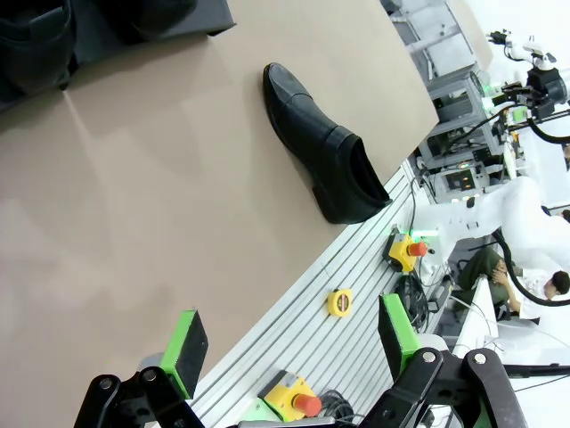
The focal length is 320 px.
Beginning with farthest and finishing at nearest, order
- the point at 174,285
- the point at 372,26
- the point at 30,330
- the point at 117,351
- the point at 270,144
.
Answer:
the point at 372,26 → the point at 270,144 → the point at 174,285 → the point at 117,351 → the point at 30,330

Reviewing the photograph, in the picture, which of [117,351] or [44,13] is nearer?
[44,13]

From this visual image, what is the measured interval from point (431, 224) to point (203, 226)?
2.352ft

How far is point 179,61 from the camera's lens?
1.239ft

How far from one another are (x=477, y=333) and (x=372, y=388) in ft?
1.834

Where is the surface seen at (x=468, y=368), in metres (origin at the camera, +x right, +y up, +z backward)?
(0.059, -0.048, -0.086)

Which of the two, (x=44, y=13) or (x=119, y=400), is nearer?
(x=119, y=400)

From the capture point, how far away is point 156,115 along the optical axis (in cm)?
35.2

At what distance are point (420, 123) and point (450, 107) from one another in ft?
6.862

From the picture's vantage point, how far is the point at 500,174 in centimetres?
228.1

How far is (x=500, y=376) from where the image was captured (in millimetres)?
79

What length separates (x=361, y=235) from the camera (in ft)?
2.575

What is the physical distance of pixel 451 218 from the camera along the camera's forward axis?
0.828 m

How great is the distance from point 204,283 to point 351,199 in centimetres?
22.8

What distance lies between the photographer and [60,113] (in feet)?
0.904

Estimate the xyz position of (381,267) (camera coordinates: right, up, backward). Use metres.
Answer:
(0.251, -0.128, -0.827)

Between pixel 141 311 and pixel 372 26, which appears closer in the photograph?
pixel 141 311

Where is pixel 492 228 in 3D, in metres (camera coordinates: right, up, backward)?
(0.550, -0.025, -0.744)

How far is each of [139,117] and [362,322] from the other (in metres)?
0.663

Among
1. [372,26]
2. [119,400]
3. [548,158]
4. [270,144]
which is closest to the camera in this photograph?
[119,400]

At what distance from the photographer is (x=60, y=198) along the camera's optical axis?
27.2 centimetres

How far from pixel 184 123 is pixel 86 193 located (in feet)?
0.488

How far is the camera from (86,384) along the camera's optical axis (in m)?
0.257
